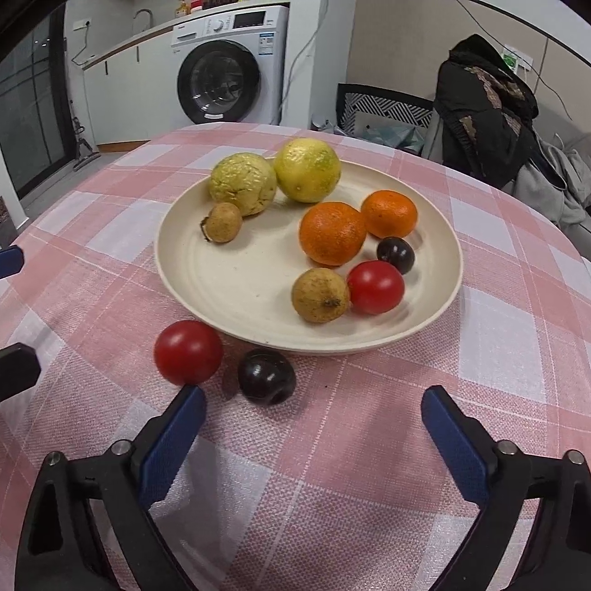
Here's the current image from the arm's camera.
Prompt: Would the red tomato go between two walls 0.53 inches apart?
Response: nope

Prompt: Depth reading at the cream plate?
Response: 6.0 inches

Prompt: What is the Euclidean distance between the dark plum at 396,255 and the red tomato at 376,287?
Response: 1.4 inches

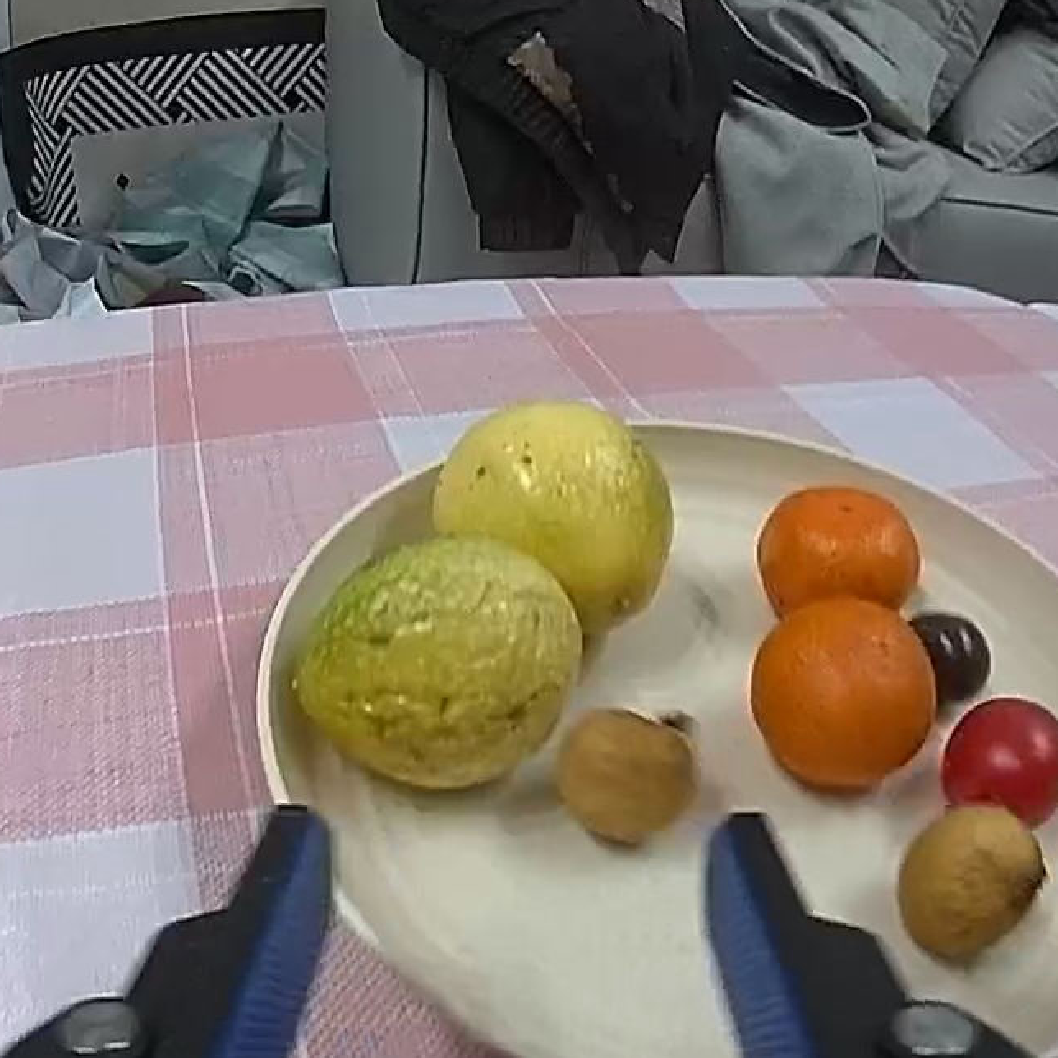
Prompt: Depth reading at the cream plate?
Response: 6.6 inches

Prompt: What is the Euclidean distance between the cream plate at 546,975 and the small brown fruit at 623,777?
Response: 1.6 inches

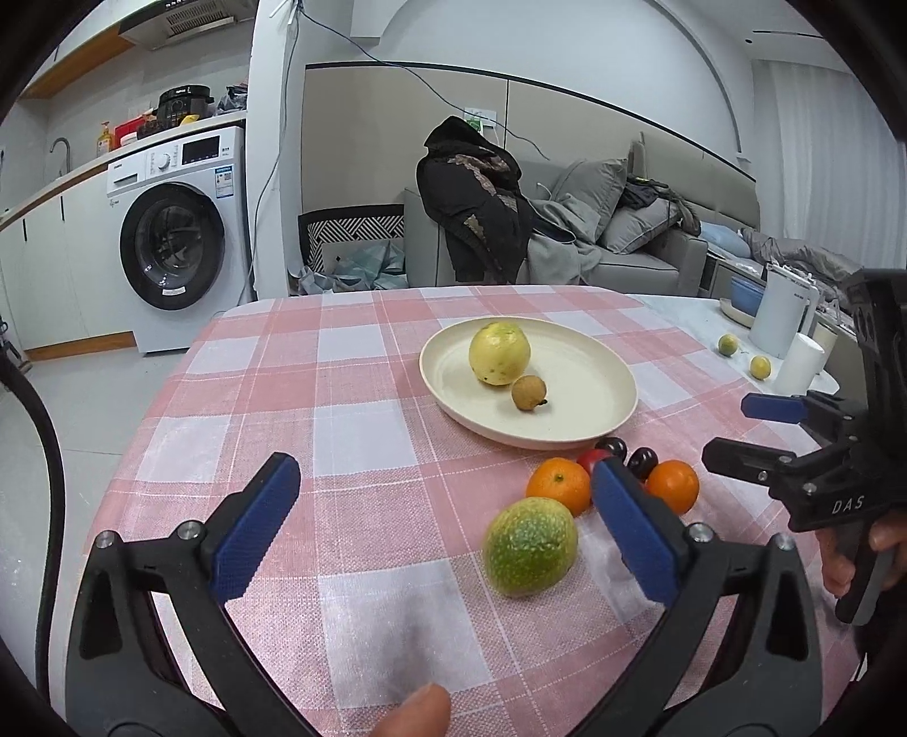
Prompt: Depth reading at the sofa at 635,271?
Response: 49.1 inches

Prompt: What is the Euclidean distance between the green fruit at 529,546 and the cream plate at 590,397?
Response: 7.6 inches

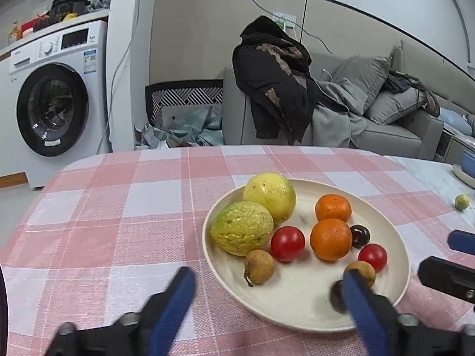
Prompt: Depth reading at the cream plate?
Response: 6.7 inches

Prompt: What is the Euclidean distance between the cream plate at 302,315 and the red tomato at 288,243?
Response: 2.5 inches

